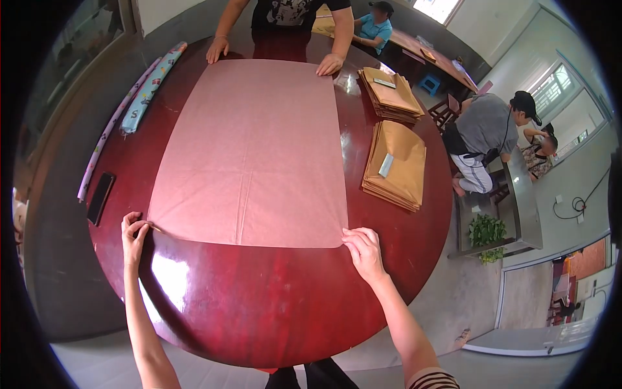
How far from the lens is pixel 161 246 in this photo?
34.3 cm

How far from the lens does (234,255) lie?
387mm

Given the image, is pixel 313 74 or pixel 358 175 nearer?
pixel 358 175

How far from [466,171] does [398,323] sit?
1.24 meters

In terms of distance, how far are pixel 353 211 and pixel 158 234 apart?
0.48 metres

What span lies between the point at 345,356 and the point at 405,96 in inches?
62.16

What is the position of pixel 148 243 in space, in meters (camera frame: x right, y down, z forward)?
(-0.404, 0.108, 0.333)

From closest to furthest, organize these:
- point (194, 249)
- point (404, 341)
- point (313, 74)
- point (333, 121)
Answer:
1. point (404, 341)
2. point (194, 249)
3. point (333, 121)
4. point (313, 74)

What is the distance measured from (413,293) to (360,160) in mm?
392

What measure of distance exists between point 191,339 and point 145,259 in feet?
0.69

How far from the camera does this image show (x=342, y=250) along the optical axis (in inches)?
17.28

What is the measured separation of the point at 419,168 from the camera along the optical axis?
564 mm

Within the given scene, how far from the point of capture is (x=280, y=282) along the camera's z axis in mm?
389

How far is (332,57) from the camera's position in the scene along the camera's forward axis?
0.64 m

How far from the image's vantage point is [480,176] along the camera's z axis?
1.08 meters

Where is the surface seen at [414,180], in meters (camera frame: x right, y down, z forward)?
(0.277, -0.048, 0.536)

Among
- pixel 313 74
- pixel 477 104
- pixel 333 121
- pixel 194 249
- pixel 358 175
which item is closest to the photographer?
pixel 194 249

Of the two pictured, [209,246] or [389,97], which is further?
[389,97]

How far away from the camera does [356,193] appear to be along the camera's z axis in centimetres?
50.6

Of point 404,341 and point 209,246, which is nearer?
point 404,341

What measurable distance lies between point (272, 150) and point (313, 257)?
284mm

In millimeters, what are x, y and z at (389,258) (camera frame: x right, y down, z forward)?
(173, 150, 458)

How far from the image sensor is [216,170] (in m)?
0.44
